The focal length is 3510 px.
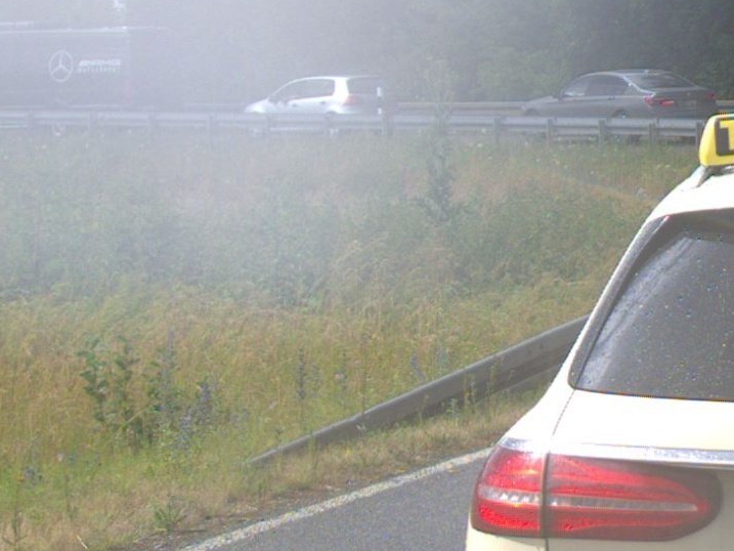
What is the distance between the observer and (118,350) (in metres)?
23.2

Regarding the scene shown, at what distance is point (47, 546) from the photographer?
12166mm

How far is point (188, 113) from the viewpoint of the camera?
256 feet

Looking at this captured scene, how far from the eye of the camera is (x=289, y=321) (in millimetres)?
26158

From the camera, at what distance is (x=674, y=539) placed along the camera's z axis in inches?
228

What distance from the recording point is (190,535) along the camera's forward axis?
501 inches

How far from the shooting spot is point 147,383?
66.1 feet

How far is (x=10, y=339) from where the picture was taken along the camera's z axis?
24248mm

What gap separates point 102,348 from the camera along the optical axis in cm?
2316
